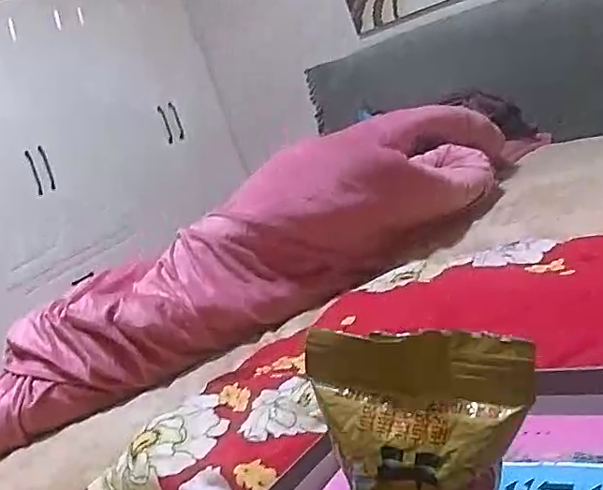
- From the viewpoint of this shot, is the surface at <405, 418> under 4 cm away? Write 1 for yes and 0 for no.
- 0
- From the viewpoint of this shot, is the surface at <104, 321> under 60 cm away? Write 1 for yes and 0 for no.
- 0
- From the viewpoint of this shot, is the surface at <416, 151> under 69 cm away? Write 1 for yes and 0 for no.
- 0
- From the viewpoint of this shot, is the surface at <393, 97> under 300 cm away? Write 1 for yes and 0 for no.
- 1
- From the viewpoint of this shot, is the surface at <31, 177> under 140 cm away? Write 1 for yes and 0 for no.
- 0
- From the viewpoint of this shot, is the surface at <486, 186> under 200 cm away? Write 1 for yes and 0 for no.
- 1
